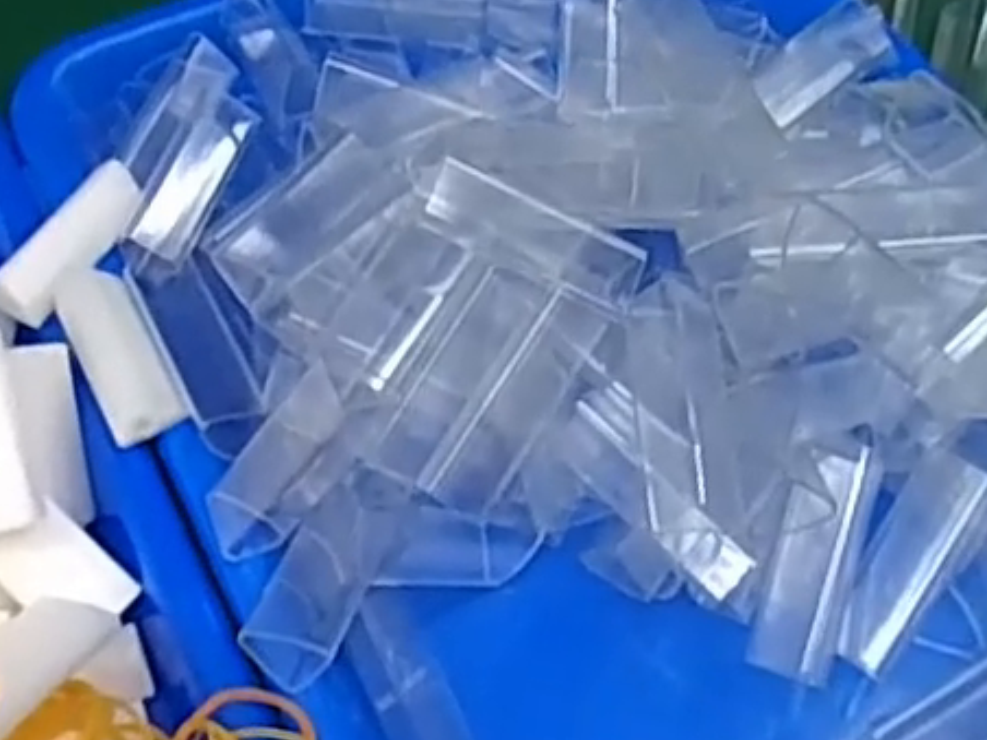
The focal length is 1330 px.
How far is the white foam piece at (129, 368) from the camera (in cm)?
32.9
